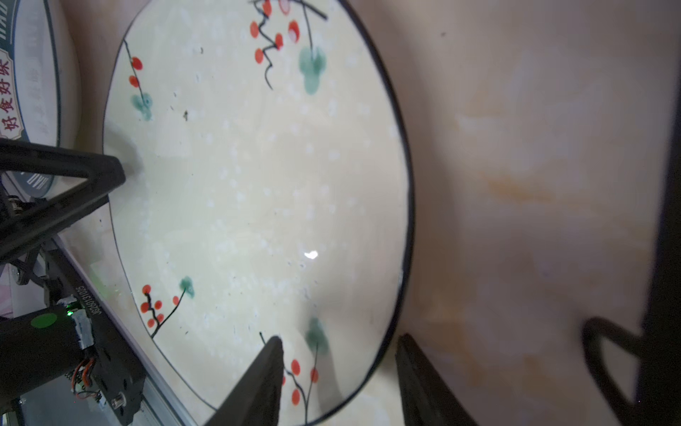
Is the cream floral plate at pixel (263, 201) less than 3.6 inches from the gripper's fingertips? Yes or no? yes
